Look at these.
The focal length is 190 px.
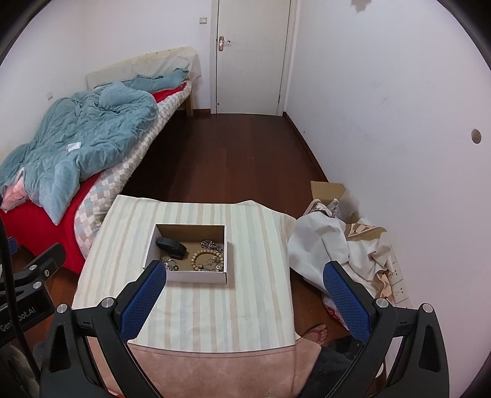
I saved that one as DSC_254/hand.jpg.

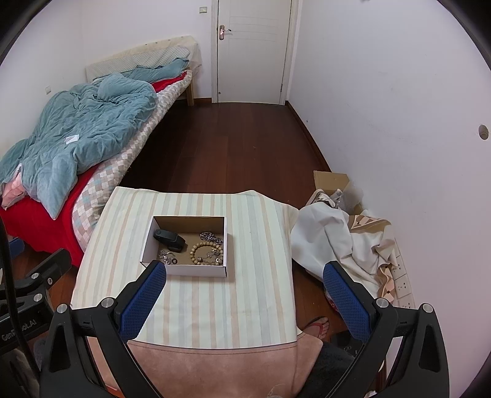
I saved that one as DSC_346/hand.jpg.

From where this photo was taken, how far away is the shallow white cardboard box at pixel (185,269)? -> 36.5cm
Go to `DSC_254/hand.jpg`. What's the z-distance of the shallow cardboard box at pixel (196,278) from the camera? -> 38.6cm
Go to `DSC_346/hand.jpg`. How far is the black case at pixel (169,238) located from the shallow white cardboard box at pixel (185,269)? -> 8.5cm
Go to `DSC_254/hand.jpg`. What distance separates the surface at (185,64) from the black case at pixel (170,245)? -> 214.1cm
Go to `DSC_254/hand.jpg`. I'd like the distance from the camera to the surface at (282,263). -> 46.0cm
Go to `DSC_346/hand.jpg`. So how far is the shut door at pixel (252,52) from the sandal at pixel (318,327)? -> 252.6cm
